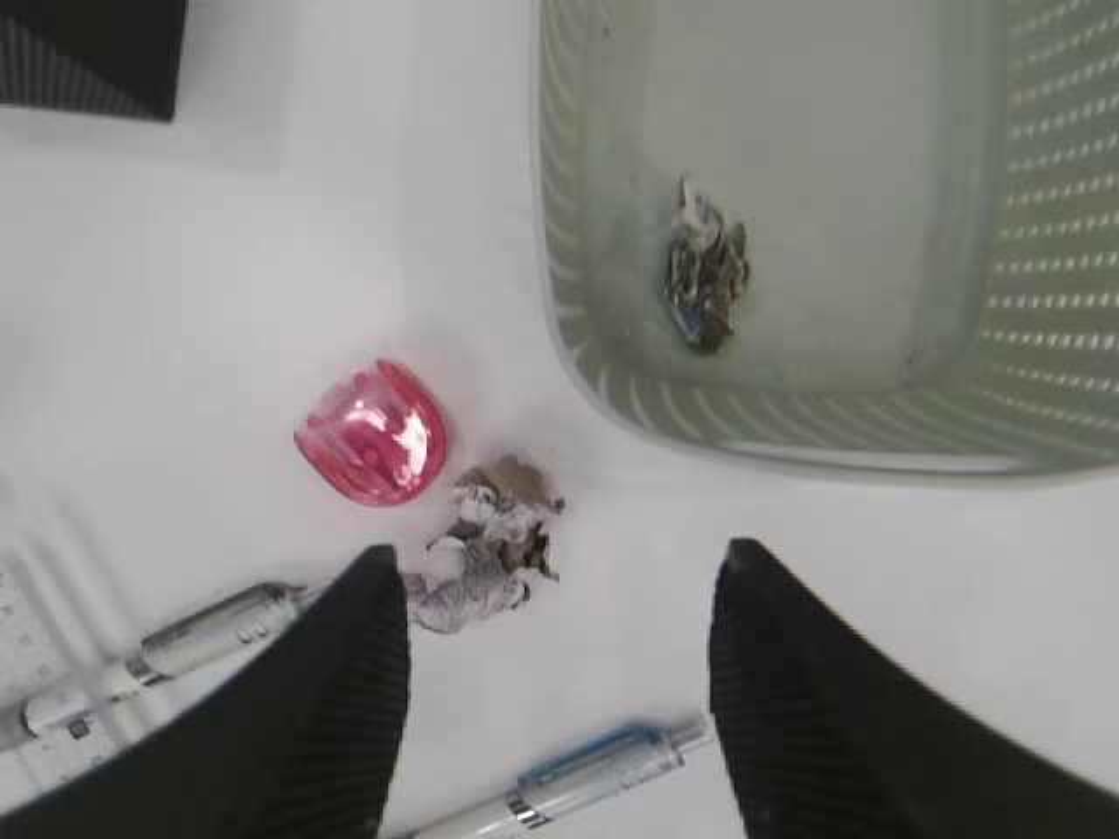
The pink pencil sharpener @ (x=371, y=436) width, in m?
around 0.040 meters
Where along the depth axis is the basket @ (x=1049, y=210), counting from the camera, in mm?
around 246 millimeters
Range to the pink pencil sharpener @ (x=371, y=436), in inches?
around 9.8 inches
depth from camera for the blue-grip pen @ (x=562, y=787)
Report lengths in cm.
around 25.8 centimeters
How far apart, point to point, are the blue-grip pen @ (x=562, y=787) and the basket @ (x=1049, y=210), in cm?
around 22.0 centimeters
